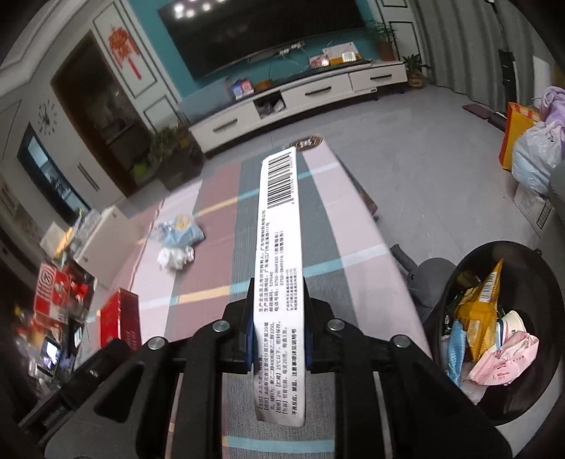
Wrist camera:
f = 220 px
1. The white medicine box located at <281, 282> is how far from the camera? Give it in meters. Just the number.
0.085
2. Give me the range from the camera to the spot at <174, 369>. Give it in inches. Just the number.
2.3
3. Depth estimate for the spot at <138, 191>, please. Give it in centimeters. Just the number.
236.4
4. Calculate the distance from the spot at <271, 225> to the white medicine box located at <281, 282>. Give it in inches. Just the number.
1.1
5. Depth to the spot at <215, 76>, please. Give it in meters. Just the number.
1.571
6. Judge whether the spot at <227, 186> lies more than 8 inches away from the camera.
Yes.
